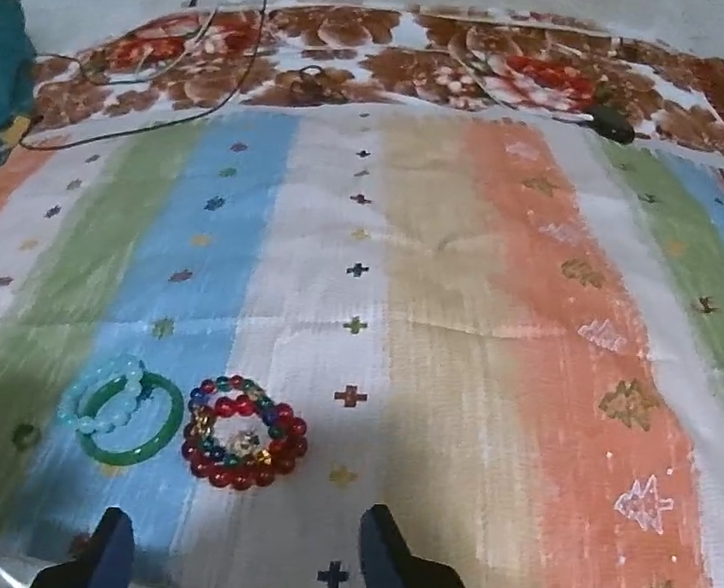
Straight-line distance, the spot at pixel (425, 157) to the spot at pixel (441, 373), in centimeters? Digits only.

31.0

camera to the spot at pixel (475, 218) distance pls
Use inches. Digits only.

18.8

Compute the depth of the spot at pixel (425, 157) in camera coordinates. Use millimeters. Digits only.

571

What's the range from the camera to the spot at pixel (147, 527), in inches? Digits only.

9.9

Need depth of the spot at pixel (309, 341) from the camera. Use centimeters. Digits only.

35.6

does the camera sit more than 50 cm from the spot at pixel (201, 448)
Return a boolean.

False

